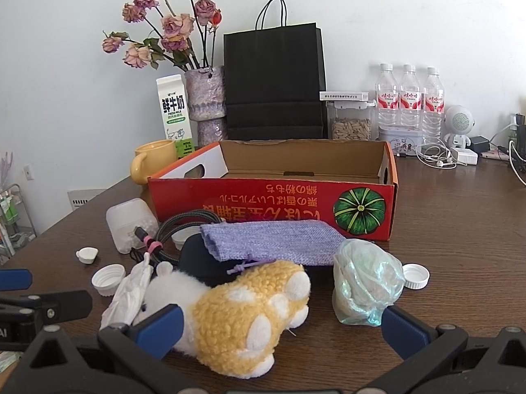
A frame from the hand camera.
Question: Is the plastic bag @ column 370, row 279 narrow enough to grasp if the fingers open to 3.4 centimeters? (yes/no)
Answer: no

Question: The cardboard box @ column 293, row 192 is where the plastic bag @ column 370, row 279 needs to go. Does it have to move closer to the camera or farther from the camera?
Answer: farther

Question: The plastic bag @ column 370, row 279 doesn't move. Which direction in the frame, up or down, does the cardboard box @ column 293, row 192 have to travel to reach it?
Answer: down

